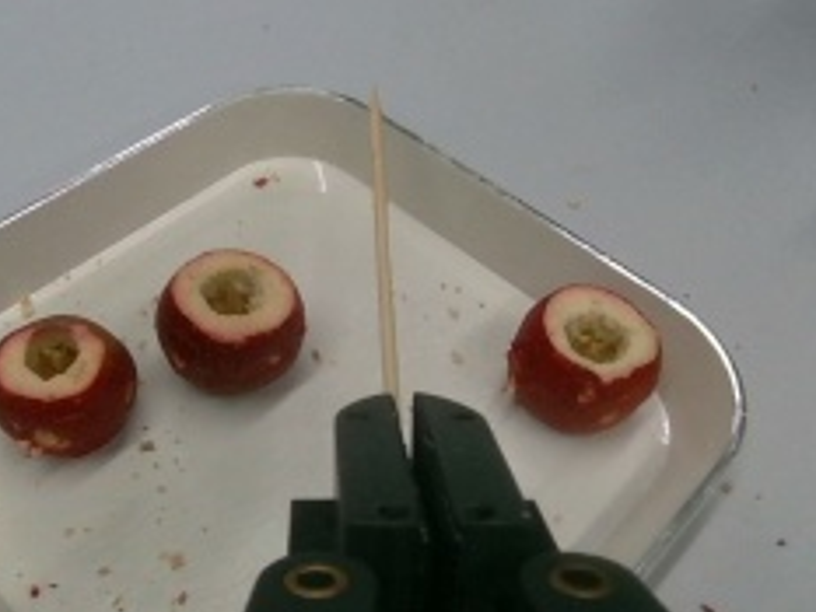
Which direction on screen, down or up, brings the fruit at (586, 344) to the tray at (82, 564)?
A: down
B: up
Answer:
A
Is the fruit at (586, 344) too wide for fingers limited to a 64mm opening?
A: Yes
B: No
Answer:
B
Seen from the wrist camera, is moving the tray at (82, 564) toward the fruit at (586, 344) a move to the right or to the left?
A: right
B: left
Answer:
A
